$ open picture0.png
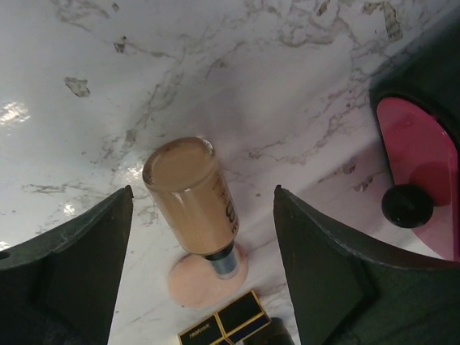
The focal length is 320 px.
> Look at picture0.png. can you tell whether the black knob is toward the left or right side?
right
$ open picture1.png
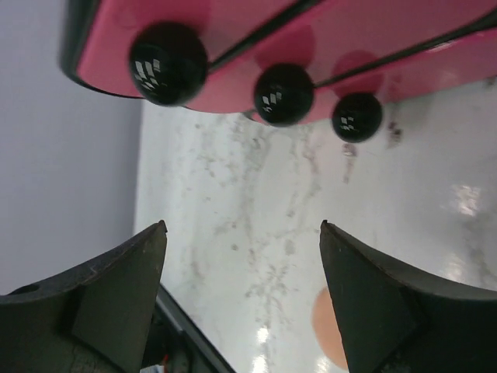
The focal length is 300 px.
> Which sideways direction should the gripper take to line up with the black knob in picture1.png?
left
